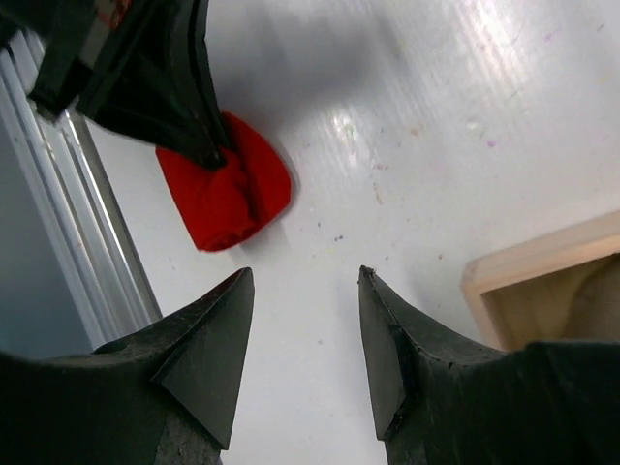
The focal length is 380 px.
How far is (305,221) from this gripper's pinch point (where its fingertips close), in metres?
0.11

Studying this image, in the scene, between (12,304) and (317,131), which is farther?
(12,304)

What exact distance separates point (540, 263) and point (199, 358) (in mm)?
138

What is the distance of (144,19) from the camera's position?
15.1cm

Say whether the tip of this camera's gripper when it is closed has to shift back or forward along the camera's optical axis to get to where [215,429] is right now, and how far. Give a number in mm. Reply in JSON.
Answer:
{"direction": "back", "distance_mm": 51}

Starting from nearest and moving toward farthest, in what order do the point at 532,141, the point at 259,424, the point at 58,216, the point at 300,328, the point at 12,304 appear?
the point at 532,141 → the point at 300,328 → the point at 259,424 → the point at 58,216 → the point at 12,304

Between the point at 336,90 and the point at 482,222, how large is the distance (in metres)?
0.12

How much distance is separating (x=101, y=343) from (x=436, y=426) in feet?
1.25

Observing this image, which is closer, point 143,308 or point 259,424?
point 259,424

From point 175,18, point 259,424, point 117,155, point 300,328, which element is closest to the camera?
point 175,18

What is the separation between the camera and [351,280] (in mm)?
247

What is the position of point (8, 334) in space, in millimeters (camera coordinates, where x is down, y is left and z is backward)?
(120, 358, -435)

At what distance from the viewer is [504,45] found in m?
0.19

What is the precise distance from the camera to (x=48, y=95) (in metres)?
0.18

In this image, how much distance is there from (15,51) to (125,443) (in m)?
0.44

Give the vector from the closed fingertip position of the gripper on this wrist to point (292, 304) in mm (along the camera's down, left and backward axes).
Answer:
(34, 13, -119)

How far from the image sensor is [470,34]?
0.20 m

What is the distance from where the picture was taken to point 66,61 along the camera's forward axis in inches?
6.40

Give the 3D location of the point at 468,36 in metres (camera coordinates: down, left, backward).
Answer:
(-0.102, -0.079, -0.198)

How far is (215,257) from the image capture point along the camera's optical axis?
0.29 meters

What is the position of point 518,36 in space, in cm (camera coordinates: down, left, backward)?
(-9.7, -10.1, -18.8)

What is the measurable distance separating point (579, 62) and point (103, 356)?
0.733 feet

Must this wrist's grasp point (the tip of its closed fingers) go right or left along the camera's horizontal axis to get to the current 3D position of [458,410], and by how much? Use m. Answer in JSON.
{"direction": "right", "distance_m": 0.025}

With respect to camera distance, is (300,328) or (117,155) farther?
(117,155)

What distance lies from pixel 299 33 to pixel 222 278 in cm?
18.0

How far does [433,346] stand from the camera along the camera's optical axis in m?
0.08

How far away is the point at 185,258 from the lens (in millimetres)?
304
